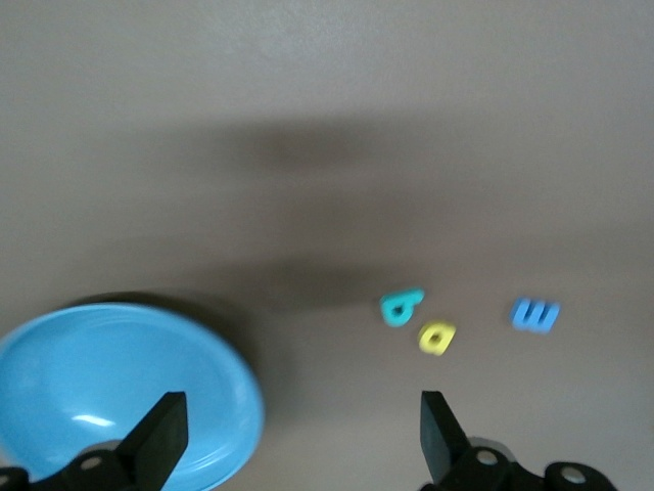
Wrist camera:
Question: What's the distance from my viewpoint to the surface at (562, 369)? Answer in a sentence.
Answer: The depth is 35.2 cm.

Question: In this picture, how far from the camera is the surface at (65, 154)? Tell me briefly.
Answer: About 24.6 cm from the camera.

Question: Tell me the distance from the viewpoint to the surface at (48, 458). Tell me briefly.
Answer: Maybe 31.8 cm.

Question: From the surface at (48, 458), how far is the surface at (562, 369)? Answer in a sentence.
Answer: I get 44.1 cm.

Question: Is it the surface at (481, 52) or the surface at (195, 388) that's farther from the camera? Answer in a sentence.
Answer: That would be the surface at (195, 388).

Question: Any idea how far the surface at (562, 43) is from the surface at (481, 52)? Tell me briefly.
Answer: Straight line: 5.2 cm.

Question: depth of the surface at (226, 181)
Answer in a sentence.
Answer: That's 26.2 cm.

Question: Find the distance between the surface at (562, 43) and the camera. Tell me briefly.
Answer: Looks like 24.7 cm.

